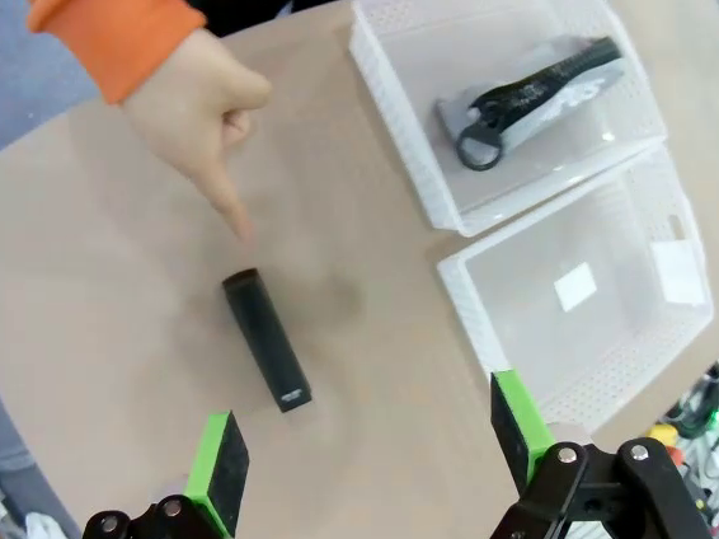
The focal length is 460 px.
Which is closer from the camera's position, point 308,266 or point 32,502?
point 308,266

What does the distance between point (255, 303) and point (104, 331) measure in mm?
148

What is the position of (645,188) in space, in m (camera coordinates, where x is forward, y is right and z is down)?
(0.450, 0.326, -0.091)

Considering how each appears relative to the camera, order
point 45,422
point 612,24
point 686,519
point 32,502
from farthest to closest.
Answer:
point 32,502 > point 612,24 > point 45,422 > point 686,519

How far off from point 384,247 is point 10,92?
4.458 ft

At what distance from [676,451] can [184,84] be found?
0.781 meters

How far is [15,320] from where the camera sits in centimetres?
33.4

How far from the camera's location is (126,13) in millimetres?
200

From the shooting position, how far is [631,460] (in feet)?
0.282

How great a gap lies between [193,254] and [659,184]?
0.482m

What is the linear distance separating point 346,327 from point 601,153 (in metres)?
0.321

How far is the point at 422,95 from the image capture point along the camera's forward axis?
1.365ft

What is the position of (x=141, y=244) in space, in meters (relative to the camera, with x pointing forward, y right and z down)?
(0.362, -0.185, -0.021)

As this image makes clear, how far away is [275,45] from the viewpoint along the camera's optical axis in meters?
0.386

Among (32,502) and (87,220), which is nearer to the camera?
(87,220)

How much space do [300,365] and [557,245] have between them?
0.932 feet

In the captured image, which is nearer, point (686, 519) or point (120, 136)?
point (686, 519)

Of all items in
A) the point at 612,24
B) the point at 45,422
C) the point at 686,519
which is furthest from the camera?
the point at 612,24

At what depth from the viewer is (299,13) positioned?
391 mm

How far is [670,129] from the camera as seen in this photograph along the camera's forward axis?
50.0 cm

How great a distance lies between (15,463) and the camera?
1078 mm

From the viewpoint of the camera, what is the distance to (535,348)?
1.457 feet

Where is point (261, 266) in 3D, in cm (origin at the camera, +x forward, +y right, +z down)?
(38.6, -8.4, -0.3)
